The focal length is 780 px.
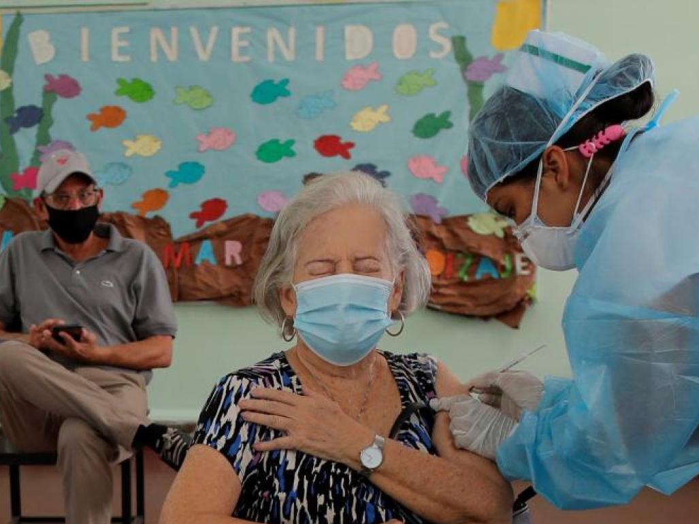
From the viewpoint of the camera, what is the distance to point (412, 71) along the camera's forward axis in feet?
12.5

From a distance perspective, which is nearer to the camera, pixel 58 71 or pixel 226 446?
pixel 226 446

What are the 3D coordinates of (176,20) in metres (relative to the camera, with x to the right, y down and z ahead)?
(-0.85, -1.20, 3.85)

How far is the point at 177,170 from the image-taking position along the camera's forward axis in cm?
388

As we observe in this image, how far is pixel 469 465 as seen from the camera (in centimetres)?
141

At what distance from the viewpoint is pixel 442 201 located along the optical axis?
3.82 meters

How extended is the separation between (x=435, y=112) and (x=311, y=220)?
2.49m

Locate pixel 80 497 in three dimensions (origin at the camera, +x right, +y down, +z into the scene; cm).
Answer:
(-85, 74, 245)

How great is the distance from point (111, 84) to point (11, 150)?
61cm

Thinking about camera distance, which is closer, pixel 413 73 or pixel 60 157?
pixel 60 157

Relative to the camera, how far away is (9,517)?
3.11 m

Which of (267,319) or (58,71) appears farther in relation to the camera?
(58,71)

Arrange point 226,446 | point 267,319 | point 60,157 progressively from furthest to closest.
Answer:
1. point 60,157
2. point 267,319
3. point 226,446

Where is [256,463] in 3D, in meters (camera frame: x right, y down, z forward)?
(-0.16, 0.34, 1.34)

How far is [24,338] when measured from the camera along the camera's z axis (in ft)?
9.08

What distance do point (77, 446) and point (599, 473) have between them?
1.76 meters

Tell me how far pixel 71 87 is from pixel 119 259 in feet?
4.48

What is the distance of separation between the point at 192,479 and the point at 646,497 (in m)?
2.74

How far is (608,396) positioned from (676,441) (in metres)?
0.13

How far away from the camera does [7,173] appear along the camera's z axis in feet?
12.9

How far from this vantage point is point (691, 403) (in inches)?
48.3

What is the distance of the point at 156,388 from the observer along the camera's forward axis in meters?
4.00

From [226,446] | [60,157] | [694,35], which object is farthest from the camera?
[694,35]
